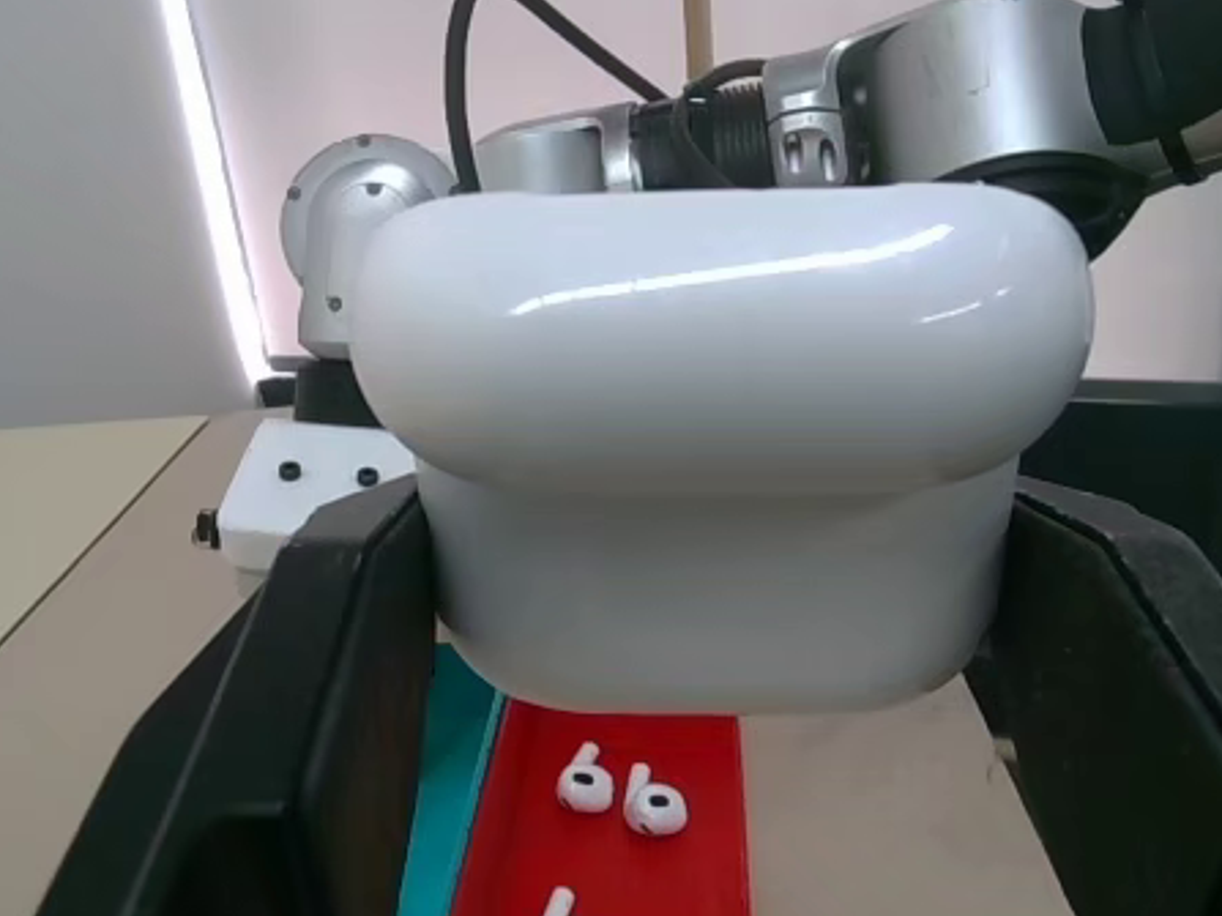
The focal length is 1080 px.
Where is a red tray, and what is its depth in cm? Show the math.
Location: (662, 900)
Edges: (461, 877), (748, 892)
Size in the image = √((748 − 461)² + (892 − 877)²) = 287 px
Physical size ≈ 7.9 cm
Distance from the camera = focal length × physical size ÷ size in the image = 1080 × 7.9 ÷ 287 = 29.7 cm
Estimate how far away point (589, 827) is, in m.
0.321
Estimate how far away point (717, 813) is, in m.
0.323
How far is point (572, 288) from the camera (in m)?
0.075
